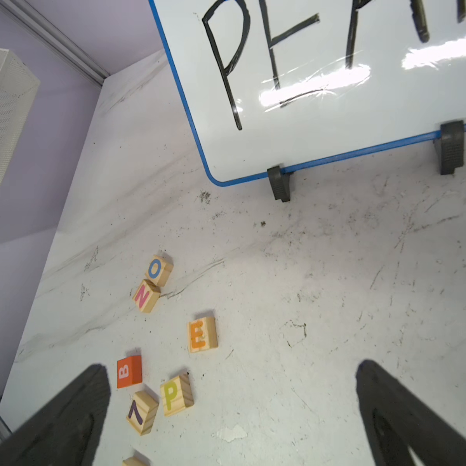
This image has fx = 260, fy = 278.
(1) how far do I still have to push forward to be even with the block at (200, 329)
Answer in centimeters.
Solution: Roughly 14.6 centimeters.
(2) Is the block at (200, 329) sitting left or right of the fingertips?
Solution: Left.
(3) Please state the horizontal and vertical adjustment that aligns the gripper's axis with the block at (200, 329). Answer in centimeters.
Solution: Left: 3.2 centimeters, then down: 12.9 centimeters.
